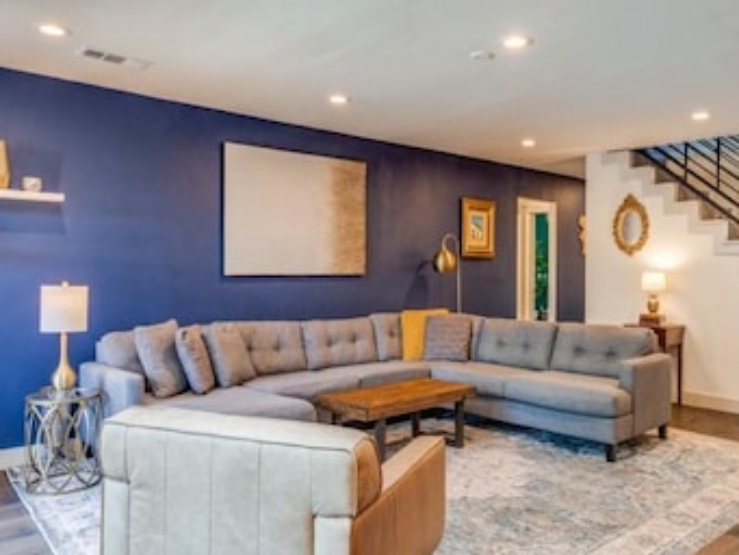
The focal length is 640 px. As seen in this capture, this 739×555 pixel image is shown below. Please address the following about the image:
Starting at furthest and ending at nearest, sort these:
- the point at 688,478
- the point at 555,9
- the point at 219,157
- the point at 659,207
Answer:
1. the point at 659,207
2. the point at 219,157
3. the point at 688,478
4. the point at 555,9

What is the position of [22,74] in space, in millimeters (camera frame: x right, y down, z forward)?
(-2238, -1323, 4354)

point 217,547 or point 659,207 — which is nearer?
point 217,547

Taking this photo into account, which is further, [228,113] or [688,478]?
[228,113]

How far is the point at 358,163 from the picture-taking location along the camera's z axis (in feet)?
20.1

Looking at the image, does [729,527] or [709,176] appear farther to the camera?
[709,176]

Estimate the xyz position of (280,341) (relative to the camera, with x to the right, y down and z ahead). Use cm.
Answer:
(-68, 50, 512)

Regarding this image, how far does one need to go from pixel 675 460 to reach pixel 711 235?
2674 mm

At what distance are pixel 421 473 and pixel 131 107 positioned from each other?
3.76 m

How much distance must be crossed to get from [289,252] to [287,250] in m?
0.03

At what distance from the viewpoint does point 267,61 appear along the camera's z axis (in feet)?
12.8

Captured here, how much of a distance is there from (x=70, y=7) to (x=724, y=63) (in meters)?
3.56

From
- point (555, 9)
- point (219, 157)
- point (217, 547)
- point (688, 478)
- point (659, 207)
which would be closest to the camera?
point (217, 547)

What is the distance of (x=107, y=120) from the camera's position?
471 centimetres

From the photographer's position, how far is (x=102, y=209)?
15.4 feet

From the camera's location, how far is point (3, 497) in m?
3.73

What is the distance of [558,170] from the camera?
8234 millimetres

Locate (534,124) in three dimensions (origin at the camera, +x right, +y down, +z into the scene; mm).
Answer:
(1452, -1333, 5482)

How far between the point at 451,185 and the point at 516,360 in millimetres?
2500

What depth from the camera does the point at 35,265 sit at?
442cm

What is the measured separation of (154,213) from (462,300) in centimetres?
362

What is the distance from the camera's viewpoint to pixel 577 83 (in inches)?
164

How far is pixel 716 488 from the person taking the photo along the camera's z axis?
3606 millimetres
